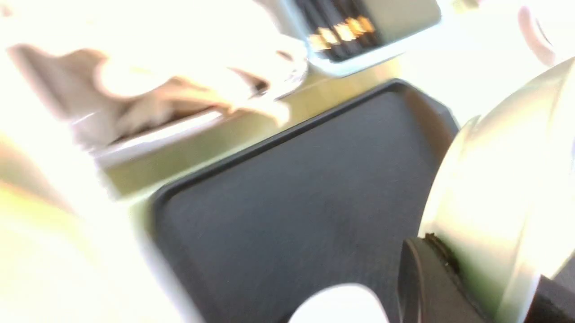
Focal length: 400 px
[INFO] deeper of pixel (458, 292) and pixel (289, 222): pixel (289, 222)
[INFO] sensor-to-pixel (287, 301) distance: 40.4 cm
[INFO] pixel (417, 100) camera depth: 53.2 cm
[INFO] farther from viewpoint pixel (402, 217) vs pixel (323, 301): pixel (402, 217)
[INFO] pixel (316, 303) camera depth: 40.4 cm
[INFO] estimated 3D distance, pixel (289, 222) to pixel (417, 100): 24.7 cm
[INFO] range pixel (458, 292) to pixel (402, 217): 42.0 cm
